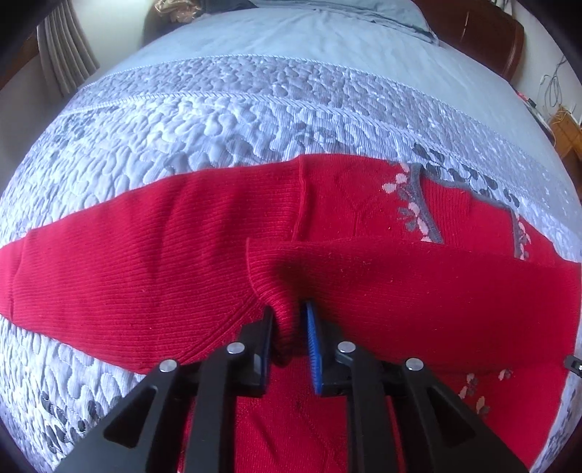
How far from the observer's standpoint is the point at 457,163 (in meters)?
0.20

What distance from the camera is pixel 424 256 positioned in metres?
0.14

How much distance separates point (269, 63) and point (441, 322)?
0.40 metres

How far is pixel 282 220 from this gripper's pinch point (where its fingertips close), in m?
0.06

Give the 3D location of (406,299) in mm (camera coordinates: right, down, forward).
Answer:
(73, 33, 124)

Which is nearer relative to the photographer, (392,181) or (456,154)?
(392,181)

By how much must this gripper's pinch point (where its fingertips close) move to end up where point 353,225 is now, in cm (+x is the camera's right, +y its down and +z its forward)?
(4.5, -5.1, 2.4)

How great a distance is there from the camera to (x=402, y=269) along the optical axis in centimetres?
13.3

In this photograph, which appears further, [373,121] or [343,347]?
[373,121]

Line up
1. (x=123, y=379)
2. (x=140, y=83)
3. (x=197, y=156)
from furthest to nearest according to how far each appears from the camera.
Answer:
(x=140, y=83), (x=197, y=156), (x=123, y=379)

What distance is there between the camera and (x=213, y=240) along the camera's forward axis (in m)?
0.14

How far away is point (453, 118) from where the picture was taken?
244 mm

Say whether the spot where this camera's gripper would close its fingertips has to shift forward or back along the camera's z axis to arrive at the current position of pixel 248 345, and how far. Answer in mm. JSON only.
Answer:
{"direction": "back", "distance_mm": 51}

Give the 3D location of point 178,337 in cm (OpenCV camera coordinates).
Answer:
(-6.5, 5.3, 11.2)

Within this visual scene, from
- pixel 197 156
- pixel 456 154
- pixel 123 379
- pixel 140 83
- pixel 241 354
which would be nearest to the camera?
pixel 241 354

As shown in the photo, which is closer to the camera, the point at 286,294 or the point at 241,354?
the point at 241,354

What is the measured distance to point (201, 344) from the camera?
0.11m

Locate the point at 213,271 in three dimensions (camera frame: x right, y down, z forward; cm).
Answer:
(-4.6, 1.5, 13.0)

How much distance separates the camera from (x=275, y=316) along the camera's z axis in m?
0.10

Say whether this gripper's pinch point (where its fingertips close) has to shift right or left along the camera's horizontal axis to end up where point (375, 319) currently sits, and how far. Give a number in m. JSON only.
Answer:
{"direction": "right", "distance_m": 0.051}

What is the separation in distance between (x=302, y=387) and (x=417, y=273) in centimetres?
10.2

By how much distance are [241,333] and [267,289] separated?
3.1 cm

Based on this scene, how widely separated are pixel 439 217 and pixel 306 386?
0.17 m

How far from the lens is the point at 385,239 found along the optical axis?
142 mm

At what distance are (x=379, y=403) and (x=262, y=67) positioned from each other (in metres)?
0.39

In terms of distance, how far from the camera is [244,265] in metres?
0.13

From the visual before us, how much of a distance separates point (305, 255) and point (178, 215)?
0.307ft
